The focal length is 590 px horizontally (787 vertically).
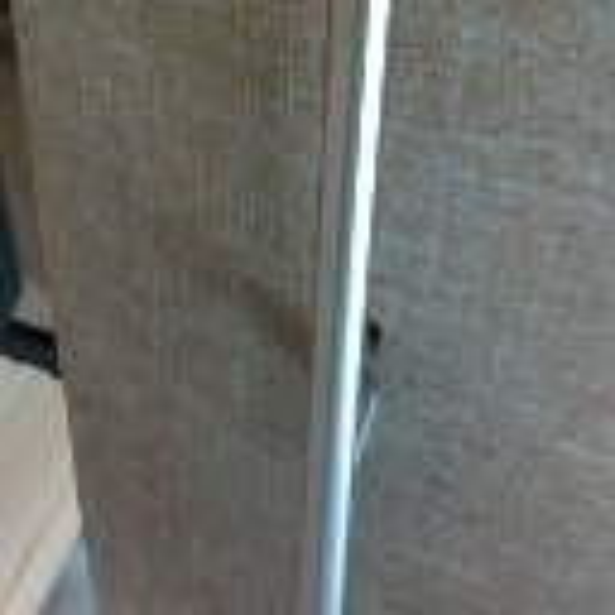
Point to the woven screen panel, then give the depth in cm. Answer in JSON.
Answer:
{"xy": [170, 314], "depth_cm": 17.2}

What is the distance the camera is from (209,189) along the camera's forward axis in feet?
0.510

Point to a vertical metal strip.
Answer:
[343, 314]

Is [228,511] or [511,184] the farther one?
[228,511]

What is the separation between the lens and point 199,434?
18.5 cm

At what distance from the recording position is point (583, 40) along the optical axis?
0.124 meters

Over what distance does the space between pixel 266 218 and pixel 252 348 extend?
3.0cm

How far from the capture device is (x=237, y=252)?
15.9cm

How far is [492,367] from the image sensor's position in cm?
15.2

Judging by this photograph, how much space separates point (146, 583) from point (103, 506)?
0.028 meters

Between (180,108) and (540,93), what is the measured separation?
0.085 m

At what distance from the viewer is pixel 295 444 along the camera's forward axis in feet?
0.577

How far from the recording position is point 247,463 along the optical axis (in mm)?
183

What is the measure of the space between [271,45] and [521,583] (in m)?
0.131

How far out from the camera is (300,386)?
169 millimetres

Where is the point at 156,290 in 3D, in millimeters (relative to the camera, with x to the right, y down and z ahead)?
(-44, -3, 171)

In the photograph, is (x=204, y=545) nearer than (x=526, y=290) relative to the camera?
No

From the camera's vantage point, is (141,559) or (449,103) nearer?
(449,103)

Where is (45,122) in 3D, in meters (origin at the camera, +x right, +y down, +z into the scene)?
(-0.071, -0.037, 0.162)
